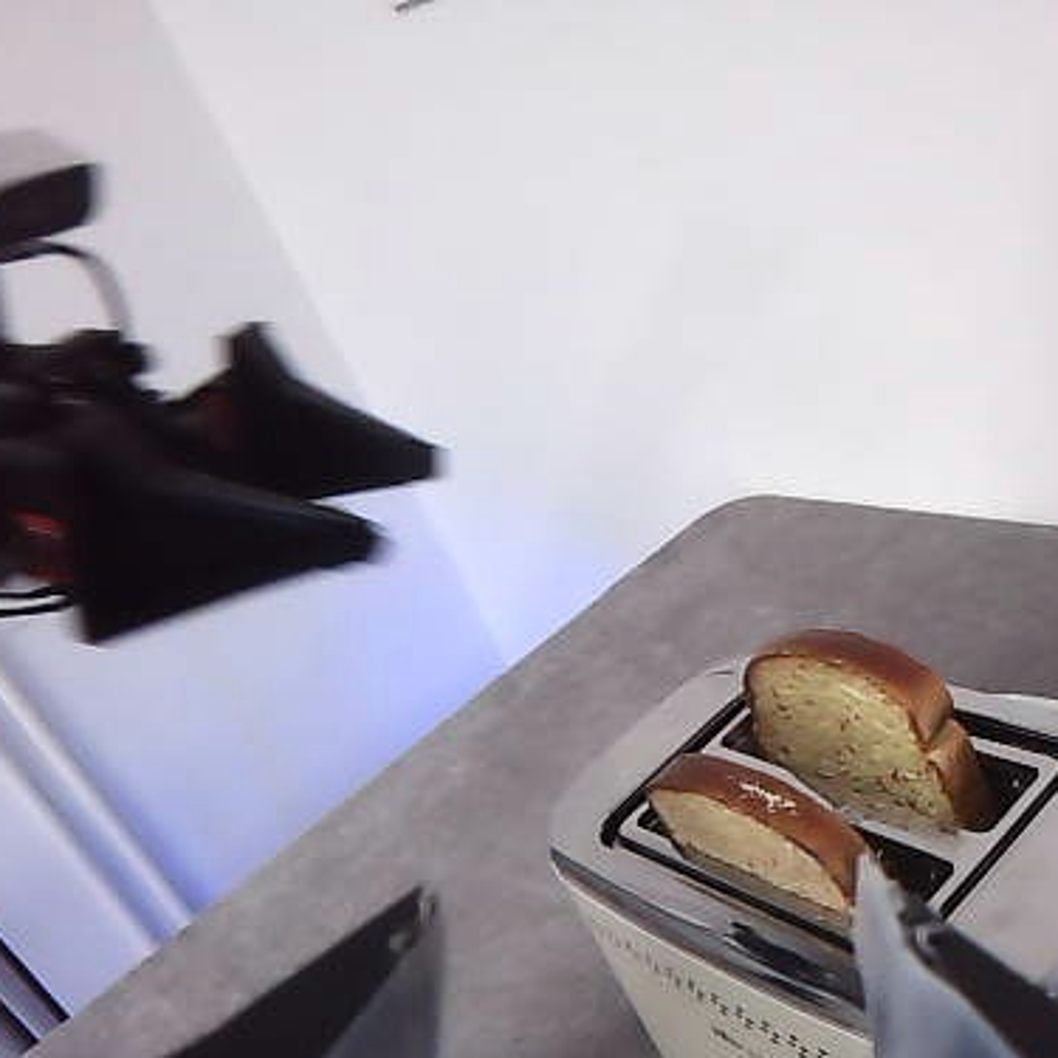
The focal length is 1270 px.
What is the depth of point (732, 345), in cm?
107.4
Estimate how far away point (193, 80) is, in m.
1.396
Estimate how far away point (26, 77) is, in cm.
124.4
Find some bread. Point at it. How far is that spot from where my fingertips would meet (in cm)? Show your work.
Where the fingertips would meet: pixel (659, 918), depth ≈ 13.4 cm
Bread: pixel (847, 712), depth ≈ 49.2 cm
Ahead = object depth - fingertip depth = 49.2 - 13.4 = 35.8 cm
Right of the fingertips ≈ 7.3 cm
Down from the fingertips ≈ -1.1 cm
Total distance = sqrt(ahead^2 + right^2 + down^2) = sqrt(35.8^2 + 7.3^2 + (-1.1)^2) = 36.6 cm
